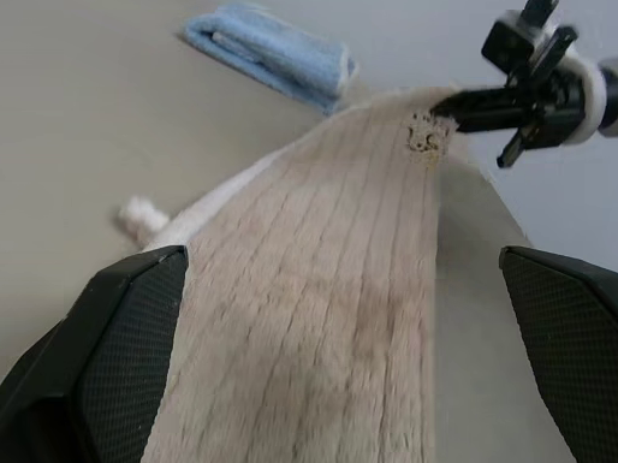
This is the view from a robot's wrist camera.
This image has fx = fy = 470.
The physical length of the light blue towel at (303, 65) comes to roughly 15.8 cm.
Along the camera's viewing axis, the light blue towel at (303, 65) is 46.4 cm out.
